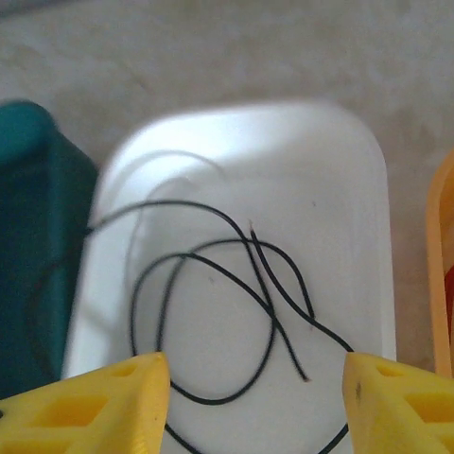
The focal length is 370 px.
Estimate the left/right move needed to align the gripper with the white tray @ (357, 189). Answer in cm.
right by 6.2
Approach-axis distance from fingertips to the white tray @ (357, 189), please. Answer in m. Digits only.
0.142
